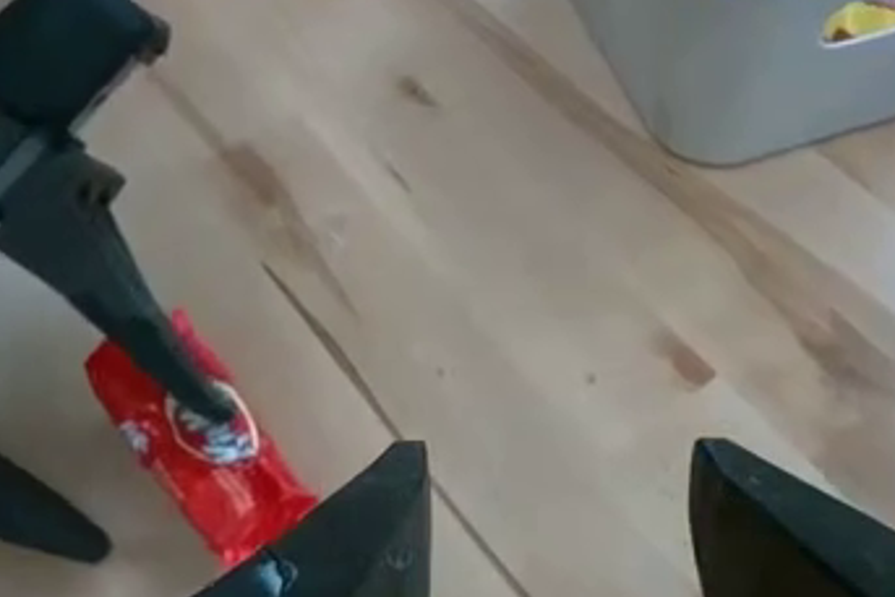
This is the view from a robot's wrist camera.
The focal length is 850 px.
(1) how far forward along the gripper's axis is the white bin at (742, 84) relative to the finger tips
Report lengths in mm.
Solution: That'd be 168 millimeters.
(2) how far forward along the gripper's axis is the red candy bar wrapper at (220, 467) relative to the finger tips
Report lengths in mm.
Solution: That'd be 108 millimeters.
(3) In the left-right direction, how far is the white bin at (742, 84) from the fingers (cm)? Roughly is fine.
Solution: From here, 6 centimeters to the right.
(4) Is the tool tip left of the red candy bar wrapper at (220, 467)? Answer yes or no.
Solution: no
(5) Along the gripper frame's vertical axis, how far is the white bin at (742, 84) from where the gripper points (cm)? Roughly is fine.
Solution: The up/down offset of the white bin at (742, 84) from the tool axis, in gripper coordinates, is 4 centimeters up.
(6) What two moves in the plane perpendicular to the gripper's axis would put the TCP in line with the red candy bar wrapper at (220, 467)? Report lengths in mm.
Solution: You'd move 87 millimeters to the left and 57 millimeters down.
